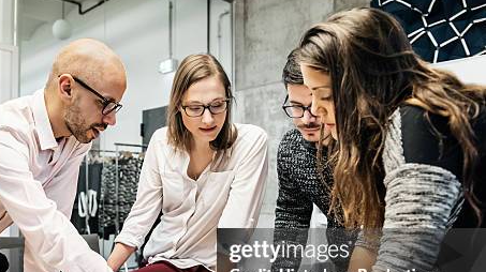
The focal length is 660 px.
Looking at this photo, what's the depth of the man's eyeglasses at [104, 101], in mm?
Roughly 2063 mm

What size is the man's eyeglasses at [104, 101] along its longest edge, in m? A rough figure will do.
Roughly 0.18 m

